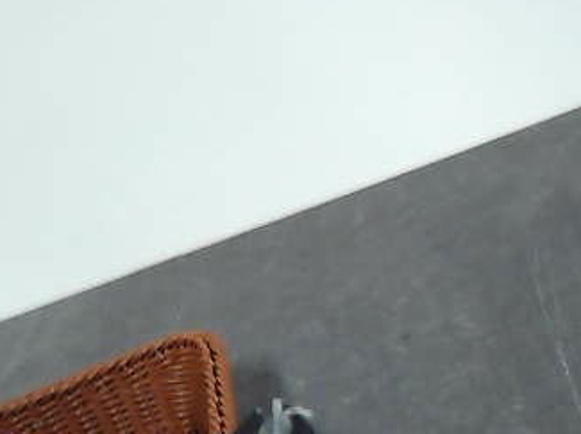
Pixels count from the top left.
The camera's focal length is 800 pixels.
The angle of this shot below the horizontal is 23°.
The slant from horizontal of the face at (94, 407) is 75°.
